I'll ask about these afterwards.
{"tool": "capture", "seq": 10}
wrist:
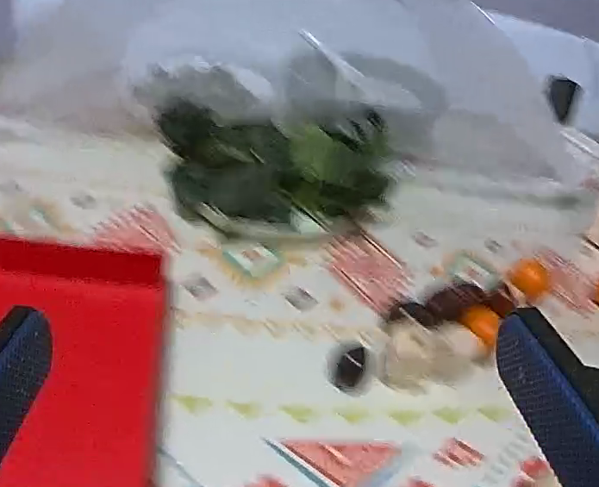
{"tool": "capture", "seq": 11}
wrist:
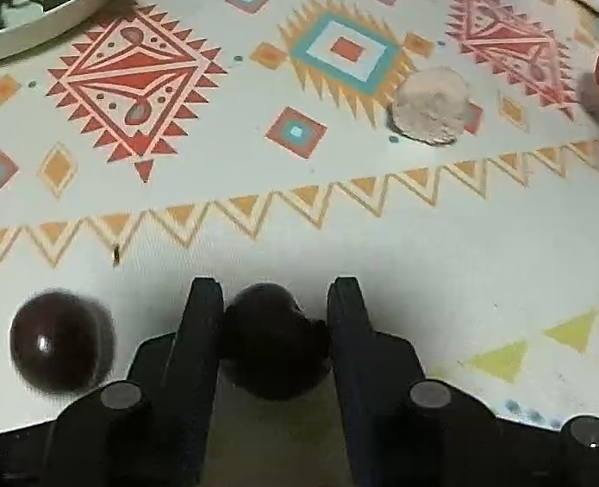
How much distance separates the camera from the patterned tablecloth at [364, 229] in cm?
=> 17.2
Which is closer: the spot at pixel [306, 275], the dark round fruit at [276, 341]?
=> dark round fruit at [276, 341]
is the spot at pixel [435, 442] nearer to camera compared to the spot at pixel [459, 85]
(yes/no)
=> yes
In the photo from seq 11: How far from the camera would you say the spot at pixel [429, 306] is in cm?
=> 16.0
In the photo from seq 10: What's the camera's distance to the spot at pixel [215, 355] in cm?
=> 32.3
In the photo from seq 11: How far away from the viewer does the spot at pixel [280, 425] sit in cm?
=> 13.7
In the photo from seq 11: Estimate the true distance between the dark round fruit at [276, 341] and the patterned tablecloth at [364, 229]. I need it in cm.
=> 7.1
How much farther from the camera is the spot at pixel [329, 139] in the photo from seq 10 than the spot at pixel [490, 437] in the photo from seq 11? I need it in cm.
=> 37.0
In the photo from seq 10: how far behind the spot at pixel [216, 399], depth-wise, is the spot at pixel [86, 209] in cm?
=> 12.3
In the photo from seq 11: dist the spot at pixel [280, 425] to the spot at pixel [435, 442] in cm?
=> 7.0
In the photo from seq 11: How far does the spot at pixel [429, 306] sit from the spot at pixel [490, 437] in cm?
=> 9.1
